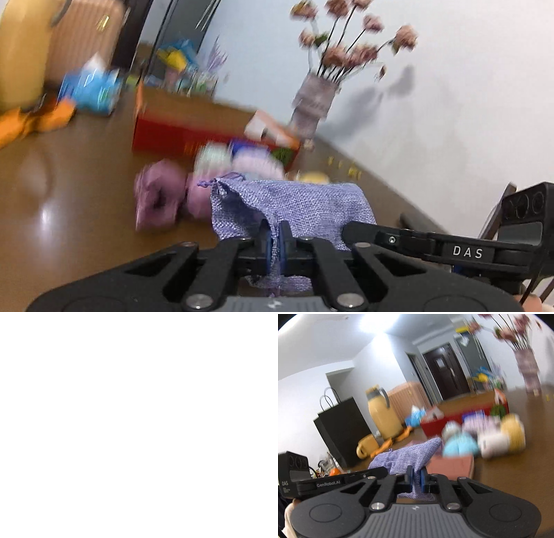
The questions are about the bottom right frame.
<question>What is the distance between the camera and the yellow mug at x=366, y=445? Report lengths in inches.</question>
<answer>23.8 in</answer>
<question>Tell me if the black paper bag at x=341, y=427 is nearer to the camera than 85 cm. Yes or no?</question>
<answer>Yes</answer>
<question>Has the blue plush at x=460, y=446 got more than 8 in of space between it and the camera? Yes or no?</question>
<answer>Yes</answer>
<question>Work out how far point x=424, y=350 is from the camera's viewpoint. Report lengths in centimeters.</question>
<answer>407.7 cm</answer>
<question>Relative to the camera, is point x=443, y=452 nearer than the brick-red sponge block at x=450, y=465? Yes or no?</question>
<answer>No</answer>
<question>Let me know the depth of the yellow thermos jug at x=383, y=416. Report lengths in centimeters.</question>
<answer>69.0 cm</answer>
